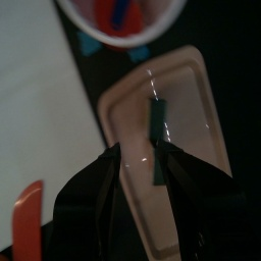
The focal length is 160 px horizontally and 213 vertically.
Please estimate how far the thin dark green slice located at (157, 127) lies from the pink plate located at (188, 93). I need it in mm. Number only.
63
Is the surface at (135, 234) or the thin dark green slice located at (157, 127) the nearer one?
thin dark green slice located at (157, 127)
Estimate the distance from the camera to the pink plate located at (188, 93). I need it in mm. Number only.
218
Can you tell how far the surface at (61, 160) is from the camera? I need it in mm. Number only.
217
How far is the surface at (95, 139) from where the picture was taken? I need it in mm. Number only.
217
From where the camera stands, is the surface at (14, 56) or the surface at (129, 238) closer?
surface at (14, 56)
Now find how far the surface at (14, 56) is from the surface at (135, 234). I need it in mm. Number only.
245
